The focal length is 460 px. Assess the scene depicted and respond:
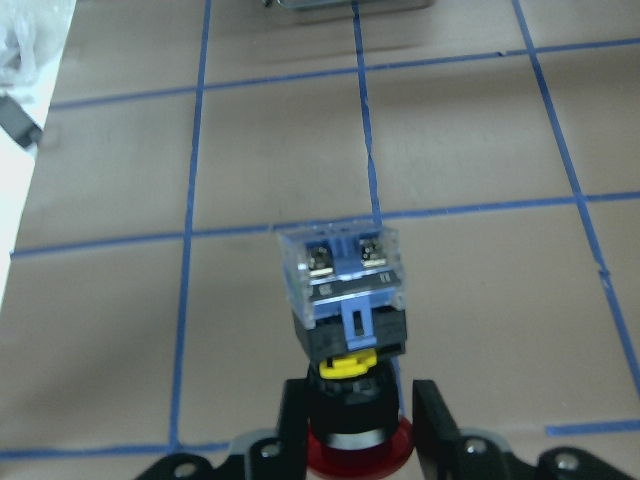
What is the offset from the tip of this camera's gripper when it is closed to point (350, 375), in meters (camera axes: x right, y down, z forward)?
(-0.004, -0.019, -0.027)

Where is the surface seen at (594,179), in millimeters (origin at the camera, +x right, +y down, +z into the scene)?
(327, -75, 558)

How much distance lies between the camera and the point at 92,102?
2.306ft

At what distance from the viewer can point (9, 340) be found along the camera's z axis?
558 millimetres

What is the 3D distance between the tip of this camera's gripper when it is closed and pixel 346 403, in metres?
0.028

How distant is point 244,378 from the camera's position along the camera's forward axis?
506mm

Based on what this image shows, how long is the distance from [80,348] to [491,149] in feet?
1.827

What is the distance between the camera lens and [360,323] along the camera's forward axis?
132mm

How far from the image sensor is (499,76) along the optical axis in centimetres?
63.8

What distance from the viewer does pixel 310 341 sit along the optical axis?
0.423 feet

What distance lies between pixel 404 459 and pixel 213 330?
45.1 centimetres

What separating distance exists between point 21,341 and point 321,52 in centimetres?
55.8

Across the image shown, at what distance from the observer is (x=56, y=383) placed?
52.7 centimetres

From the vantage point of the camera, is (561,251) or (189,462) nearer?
(189,462)

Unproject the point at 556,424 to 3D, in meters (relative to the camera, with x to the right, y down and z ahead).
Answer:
(0.229, 0.179, 0.453)

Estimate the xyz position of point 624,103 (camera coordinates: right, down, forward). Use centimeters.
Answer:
(39.1, -17.9, 59.8)

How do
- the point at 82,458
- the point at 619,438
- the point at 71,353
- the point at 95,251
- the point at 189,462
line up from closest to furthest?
the point at 189,462, the point at 619,438, the point at 82,458, the point at 71,353, the point at 95,251

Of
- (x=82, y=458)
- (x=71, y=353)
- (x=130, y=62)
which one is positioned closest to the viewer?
(x=82, y=458)

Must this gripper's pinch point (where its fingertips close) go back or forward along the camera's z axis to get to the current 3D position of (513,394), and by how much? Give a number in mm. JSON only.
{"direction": "forward", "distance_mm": 308}

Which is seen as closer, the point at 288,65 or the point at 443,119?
the point at 443,119

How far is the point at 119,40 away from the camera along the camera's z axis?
753 mm

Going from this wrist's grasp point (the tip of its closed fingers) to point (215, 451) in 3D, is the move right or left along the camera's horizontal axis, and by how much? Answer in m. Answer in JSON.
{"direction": "left", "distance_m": 0.123}

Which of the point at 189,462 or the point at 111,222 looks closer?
the point at 189,462

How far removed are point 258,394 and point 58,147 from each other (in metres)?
0.471

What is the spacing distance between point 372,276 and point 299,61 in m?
0.624

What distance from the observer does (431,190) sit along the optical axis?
1.890 feet

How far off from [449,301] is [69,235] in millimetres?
489
